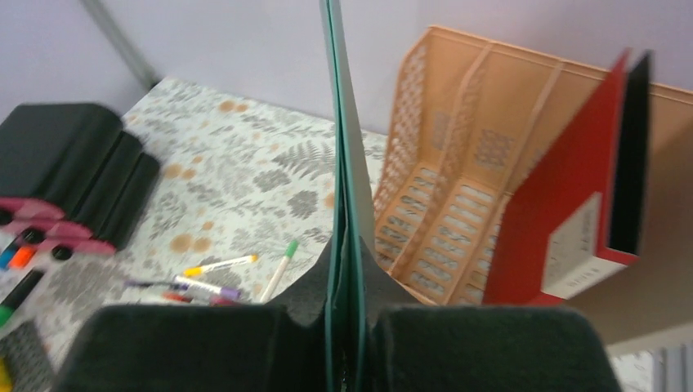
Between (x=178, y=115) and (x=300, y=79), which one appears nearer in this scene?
(x=300, y=79)

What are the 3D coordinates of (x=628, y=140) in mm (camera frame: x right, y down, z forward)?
(218, -47, 273)

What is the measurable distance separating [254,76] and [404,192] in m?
0.41

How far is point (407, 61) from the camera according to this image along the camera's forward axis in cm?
42.4

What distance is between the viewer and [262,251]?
1.987 ft

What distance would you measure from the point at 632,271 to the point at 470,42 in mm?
300

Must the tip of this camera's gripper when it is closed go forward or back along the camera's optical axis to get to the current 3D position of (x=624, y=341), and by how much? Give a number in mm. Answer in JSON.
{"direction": "forward", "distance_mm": 133}

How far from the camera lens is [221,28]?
2.224 feet

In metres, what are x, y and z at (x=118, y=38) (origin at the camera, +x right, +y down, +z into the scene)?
(-0.544, -0.380, 0.823)

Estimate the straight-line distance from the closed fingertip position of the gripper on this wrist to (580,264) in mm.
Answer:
195

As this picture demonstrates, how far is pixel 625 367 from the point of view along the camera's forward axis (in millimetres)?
459

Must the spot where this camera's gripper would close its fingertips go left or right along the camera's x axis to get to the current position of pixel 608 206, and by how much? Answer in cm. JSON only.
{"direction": "right", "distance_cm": 17.8}

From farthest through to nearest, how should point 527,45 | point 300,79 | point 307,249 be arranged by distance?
point 300,79 → point 307,249 → point 527,45

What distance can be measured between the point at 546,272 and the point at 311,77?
0.55m

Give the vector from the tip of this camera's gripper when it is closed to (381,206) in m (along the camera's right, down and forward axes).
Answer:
(0.052, -0.008, 0.431)

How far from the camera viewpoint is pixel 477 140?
1.784ft

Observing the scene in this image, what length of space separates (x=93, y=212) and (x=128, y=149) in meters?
0.13

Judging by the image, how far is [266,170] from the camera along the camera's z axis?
2.311ft

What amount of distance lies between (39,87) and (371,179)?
0.71 meters

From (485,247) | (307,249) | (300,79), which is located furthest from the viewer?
(300,79)

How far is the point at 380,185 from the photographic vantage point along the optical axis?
21.50 inches

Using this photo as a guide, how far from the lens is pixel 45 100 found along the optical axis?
73.9 centimetres

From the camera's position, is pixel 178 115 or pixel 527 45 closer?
pixel 527 45

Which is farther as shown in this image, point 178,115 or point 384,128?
point 178,115

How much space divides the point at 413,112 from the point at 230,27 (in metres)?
0.40

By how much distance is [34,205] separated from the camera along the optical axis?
19.68 inches

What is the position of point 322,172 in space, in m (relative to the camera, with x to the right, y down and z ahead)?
(-0.053, -0.053, 0.685)
